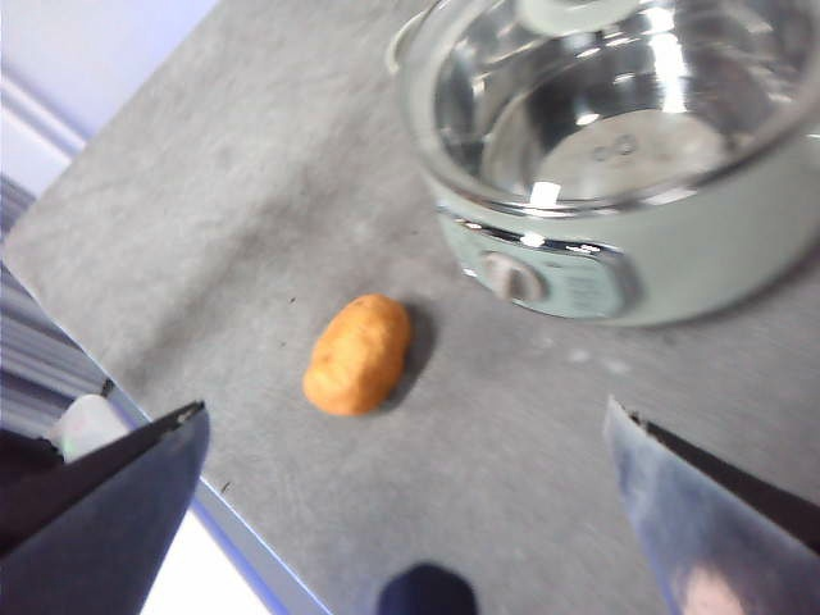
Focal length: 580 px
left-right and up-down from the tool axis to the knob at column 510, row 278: Right by 5.0 cm, down by 2.8 cm.
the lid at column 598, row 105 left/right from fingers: Right by 13.3 cm.
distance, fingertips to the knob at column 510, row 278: 19.4 cm.
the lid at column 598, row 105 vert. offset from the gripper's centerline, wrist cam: Up by 5.5 cm.
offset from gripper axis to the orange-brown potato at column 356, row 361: Left by 4.2 cm, down by 10.1 cm.
